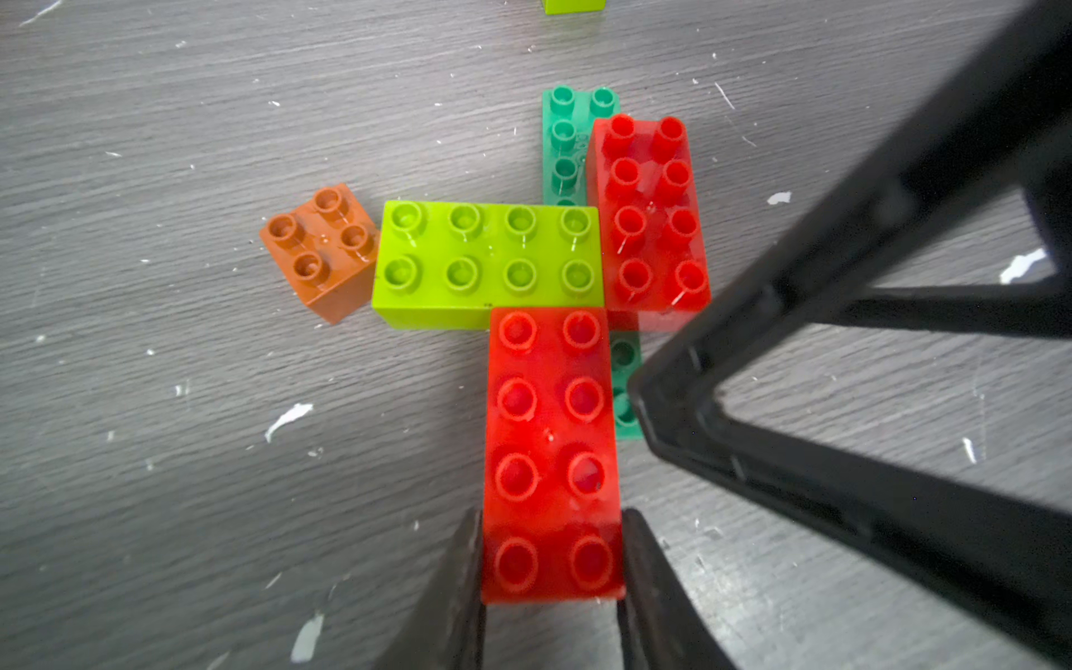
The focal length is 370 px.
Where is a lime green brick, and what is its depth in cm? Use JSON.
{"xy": [467, 259], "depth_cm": 10.1}
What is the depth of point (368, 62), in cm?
16.9
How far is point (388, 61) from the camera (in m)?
0.171
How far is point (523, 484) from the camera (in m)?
0.082
